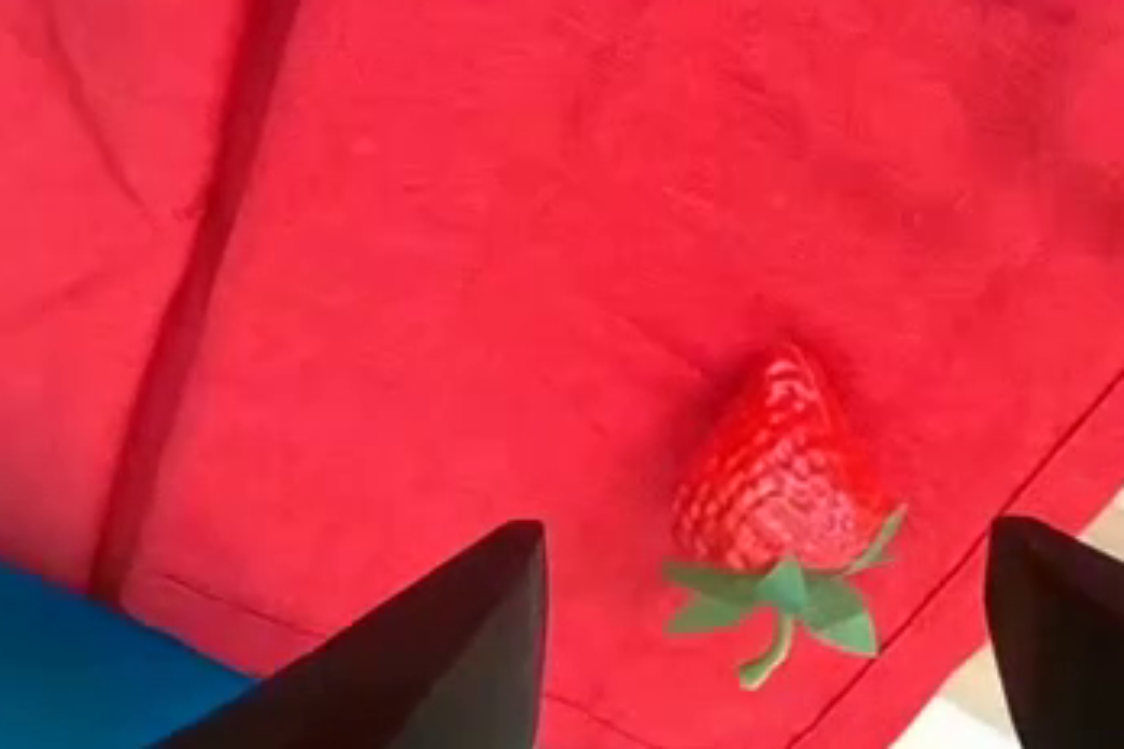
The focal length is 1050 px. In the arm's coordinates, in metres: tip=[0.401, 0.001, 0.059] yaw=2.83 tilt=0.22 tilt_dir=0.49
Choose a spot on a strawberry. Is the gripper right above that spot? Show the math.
Strawberry: at (786, 521)
Going straight down, the gripper lands at: (811, 312)
Error right in the image ≈ -0.001 m
Error up in the image ≈ -0.022 m
Image right, in the arm's axes = (cos(yaw), sin(yaw)) = (cos(2.83), sin(2.83)) = (-0.952, 0.307)
Image up, in the arm's axes = (-sin(yaw), cos(yaw)) = (-0.307, -0.952)
Move = error right * image right + error up * image up = -0.001 * (-0.952, 0.307) + (-0.022) * (-0.307, -0.952) = (0.008, 0.021) m
Goal = tip + move = (0.401, 0.001) + (0.008, 0.021) = (0.409, 0.022) m
Distance to move = sqrt(0.008^2 + 0.021^2) = 0.022 m
Lined up (within 0.02 m)? 0.022 >= 0.02, so no
